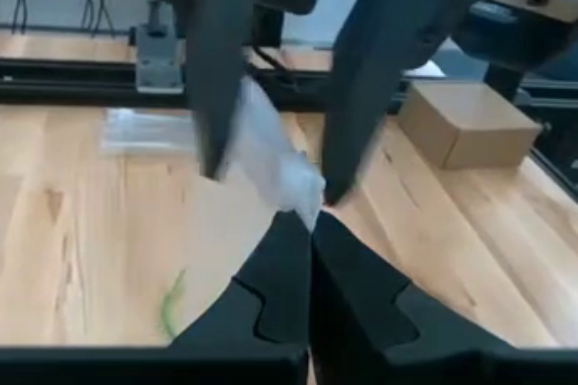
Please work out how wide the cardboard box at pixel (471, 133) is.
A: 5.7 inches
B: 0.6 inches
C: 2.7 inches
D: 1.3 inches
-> A
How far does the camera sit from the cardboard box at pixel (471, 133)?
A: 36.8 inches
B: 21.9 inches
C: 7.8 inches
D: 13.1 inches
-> B
